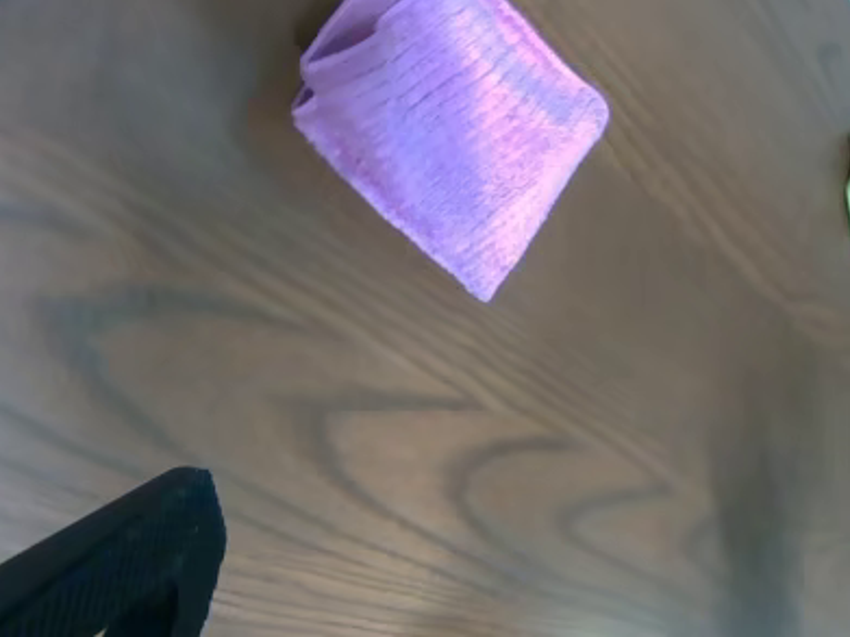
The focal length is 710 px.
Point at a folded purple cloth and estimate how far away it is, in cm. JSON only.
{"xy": [451, 114], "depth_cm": 33.4}
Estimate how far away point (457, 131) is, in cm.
33.8
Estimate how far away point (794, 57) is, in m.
0.64
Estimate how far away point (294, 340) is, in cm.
33.1
